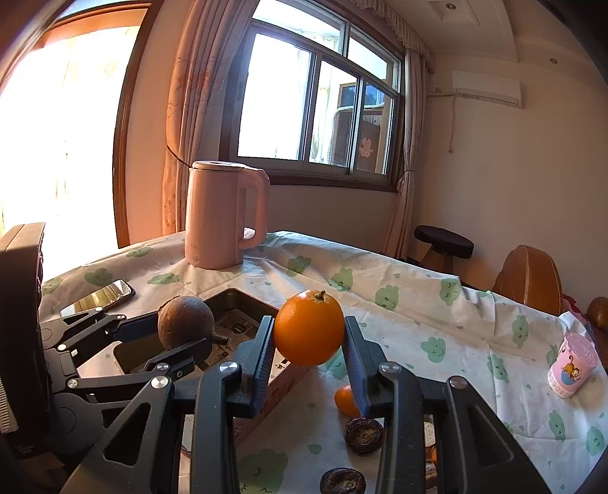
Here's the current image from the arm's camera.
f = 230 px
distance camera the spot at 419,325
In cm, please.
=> 35.1 cm or so.
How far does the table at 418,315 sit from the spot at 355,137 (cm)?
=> I'd say 172.8 cm.
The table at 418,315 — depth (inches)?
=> 14.6 in, roughly.
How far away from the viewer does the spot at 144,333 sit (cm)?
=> Roughly 14.8 cm.
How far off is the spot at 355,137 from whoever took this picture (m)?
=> The depth is 1.682 m.
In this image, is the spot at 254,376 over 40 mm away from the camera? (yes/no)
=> yes
